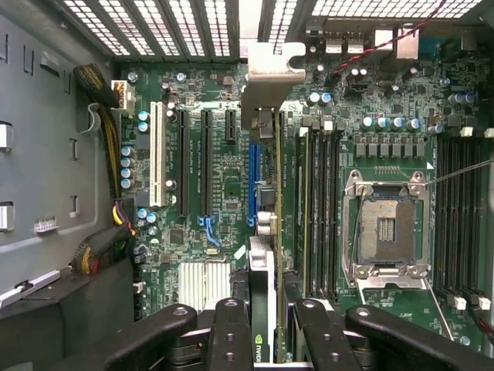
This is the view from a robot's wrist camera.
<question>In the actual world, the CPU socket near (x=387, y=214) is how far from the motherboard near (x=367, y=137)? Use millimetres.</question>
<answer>69</answer>
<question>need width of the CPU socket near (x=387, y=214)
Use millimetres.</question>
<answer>78</answer>
